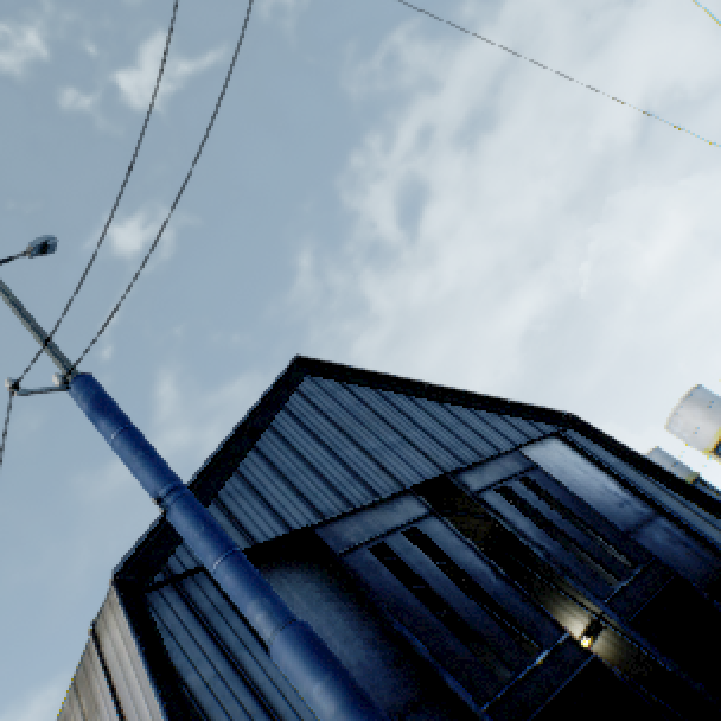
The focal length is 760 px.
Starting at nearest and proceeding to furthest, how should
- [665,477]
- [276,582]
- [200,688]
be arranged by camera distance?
[200,688] < [276,582] < [665,477]

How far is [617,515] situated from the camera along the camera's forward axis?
28.2 metres

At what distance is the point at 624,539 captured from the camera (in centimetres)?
2663

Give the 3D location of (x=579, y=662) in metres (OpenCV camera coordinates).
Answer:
(5.10, 7.11, 20.19)

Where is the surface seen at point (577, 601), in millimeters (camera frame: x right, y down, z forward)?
(8995, 10036, 35543)

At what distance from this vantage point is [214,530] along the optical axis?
531 cm

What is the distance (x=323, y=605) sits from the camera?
18.7 meters

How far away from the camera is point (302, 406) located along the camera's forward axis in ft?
82.1

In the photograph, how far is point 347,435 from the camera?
24.8 meters

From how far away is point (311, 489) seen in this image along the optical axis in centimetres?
2143

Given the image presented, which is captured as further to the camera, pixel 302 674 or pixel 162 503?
pixel 162 503

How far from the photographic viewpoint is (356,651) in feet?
59.0

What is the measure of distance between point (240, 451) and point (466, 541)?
6.71 metres

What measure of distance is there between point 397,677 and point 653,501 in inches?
620

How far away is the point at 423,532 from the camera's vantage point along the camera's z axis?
71.6 ft

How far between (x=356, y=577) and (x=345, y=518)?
2.15 m

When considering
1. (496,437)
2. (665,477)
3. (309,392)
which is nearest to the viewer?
(309,392)

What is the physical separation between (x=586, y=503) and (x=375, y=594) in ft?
37.2

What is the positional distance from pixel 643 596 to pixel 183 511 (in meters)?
21.6

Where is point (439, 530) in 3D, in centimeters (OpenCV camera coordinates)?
(205, 458, 2229)

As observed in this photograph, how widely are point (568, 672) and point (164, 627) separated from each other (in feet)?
32.2

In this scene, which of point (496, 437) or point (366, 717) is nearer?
point (366, 717)
